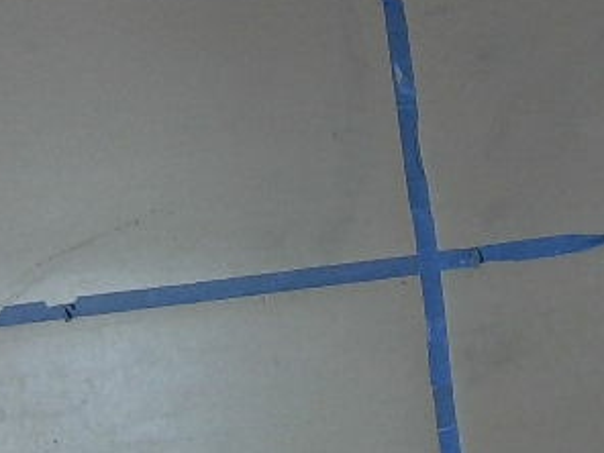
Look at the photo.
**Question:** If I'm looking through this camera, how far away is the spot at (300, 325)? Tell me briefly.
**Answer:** The estimated depth of the spot at (300, 325) from the camera is 473 millimetres.

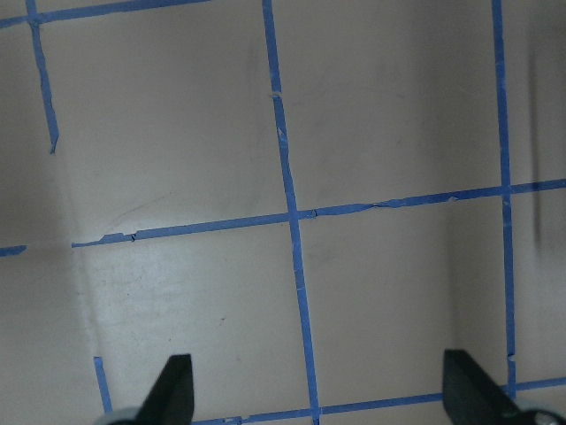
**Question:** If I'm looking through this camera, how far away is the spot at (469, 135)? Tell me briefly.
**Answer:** The estimated depth of the spot at (469, 135) from the camera is 443 millimetres.

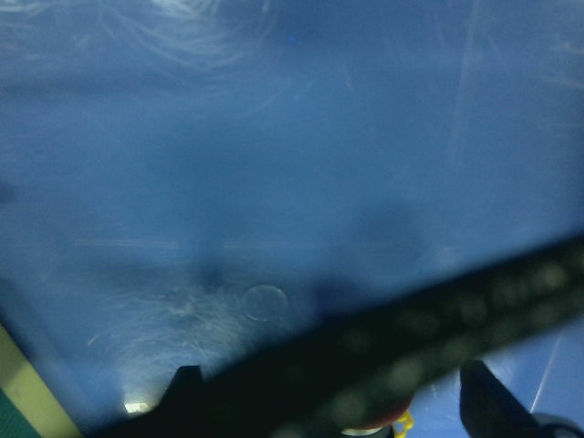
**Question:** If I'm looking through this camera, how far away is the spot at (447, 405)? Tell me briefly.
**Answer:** The estimated depth of the spot at (447, 405) from the camera is 184 millimetres.

